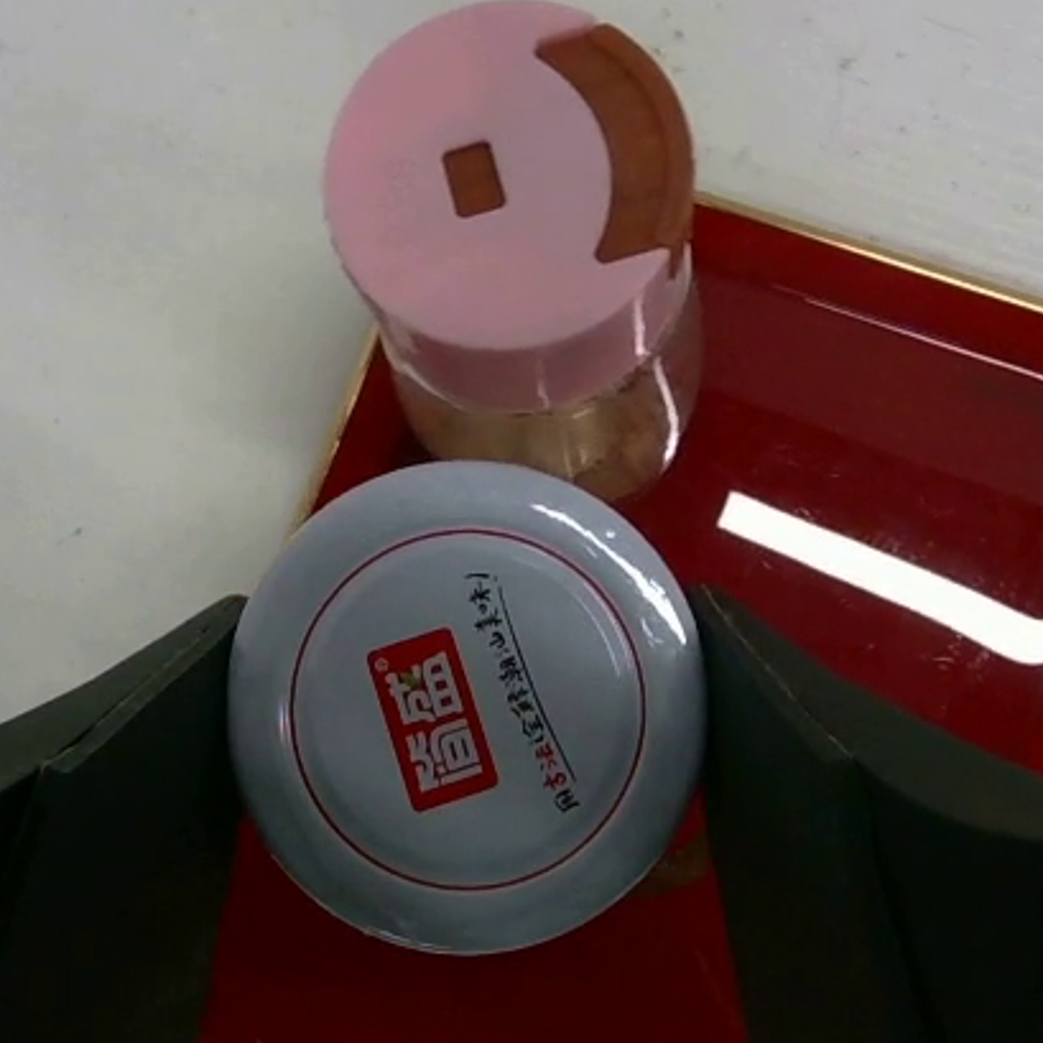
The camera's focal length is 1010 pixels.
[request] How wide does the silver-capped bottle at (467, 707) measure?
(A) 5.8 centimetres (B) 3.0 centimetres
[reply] (A) 5.8 centimetres
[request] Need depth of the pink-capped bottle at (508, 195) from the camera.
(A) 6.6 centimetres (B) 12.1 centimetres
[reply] (B) 12.1 centimetres
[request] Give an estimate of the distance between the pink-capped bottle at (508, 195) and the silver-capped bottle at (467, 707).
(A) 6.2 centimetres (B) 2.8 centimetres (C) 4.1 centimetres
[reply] (A) 6.2 centimetres
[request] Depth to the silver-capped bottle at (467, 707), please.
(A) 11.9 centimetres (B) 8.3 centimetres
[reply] (A) 11.9 centimetres
